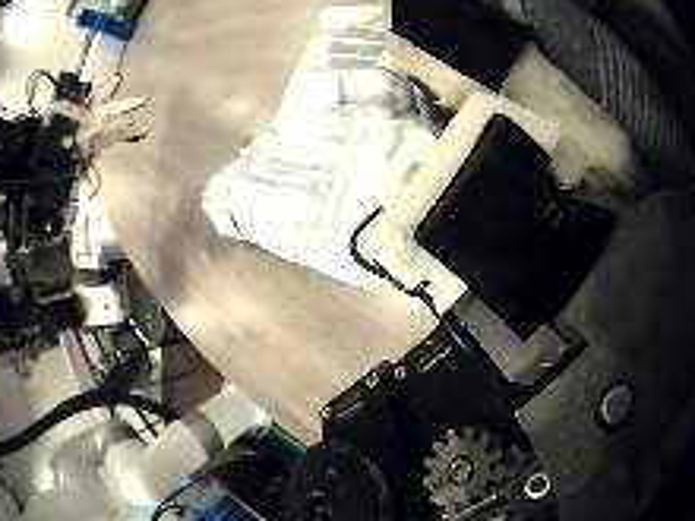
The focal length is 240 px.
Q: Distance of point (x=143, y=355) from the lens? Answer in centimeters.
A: Roughly 114.2 centimeters from the viewpoint.
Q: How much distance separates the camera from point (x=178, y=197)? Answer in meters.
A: 0.319 meters, roughly.
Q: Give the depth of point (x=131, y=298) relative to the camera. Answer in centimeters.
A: The depth is 115.5 centimeters.
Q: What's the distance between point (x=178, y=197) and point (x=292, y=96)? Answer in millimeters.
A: roughly 257 millimeters
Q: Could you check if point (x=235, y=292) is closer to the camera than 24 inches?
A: yep
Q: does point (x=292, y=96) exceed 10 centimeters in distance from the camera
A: yep
